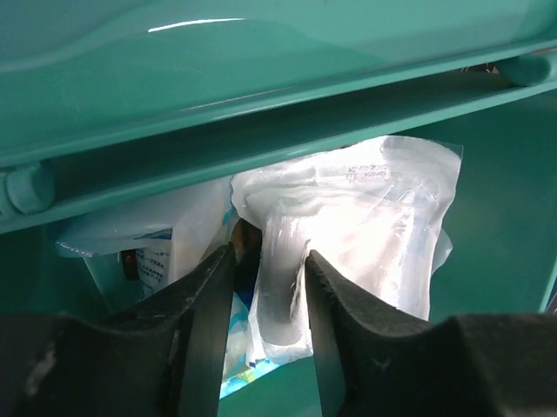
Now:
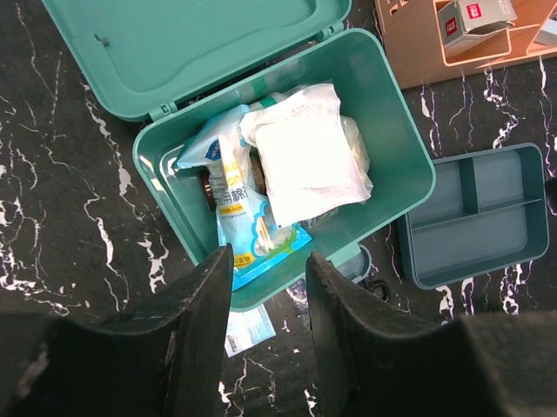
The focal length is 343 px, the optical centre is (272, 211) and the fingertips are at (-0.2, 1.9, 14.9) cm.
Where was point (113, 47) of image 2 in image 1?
out of view
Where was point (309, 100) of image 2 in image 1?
[391, 161]
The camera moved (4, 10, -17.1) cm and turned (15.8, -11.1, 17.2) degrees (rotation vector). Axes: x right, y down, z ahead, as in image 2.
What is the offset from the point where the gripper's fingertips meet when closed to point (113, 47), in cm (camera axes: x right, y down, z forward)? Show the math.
In image 1: out of view, so can't triangulate
Estimated depth ≈ 26.0 cm
Right of the camera ≈ -12.2 cm
Down from the camera ≈ -12.6 cm
Offset = (right, down, depth) - fingertips = (-12.2, -12.6, 26.0) - (-0.2, 1.9, 14.9) = (-12.0, -14.5, 11.1) cm
Between the fingers? no
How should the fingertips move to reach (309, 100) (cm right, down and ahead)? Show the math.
In image 1: (391, 161)
Lens distortion: small
Without the rotation = (391, 161) rotated by (-15.8, 11.1, -17.2) degrees = (461, 209)
Shift in x = 461 - 309 = 152 px
Pixels from centre = 461 - 272 = 189 px
Depth = (focal length * move right - pixels from centre * move ahead) / shift = (343 * 4 - 189 * (-17.1)) / 152 = (1372 - (-3231.9)) / 152 = 4603.9 / 152 = 30.3 cm
Right of the camera = (x - centre x) * depth / focal length = (309 - 272) * 30.3 / 343 = 3.3 cm
Down from the camera = (y - centre y) * depth / focal length = (100 - 211) * 30.3 / 343 = -9.8 cm
Offset = (right, down, depth) - fingertips = (3.3, -9.8, 30.3) - (-0.2, 1.9, 14.9) = (3.5, -11.7, 15.4) cm
Between the fingers? no
